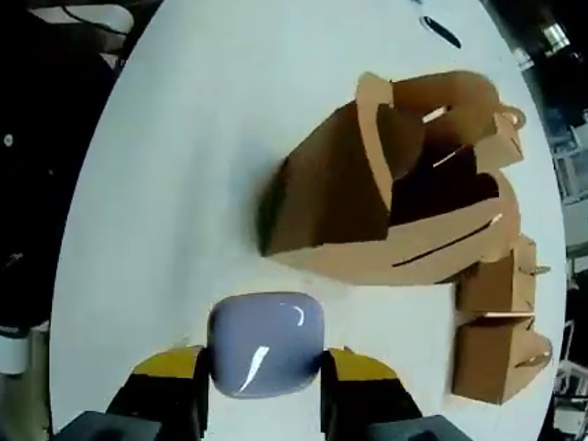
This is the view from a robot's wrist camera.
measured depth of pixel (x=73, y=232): 6.6 inches.
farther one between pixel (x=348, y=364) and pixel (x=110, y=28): Pixel (x=110, y=28).
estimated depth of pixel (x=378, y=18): 15.2 inches.
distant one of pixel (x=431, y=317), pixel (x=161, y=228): Pixel (x=431, y=317).
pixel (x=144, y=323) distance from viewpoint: 7.0 inches.
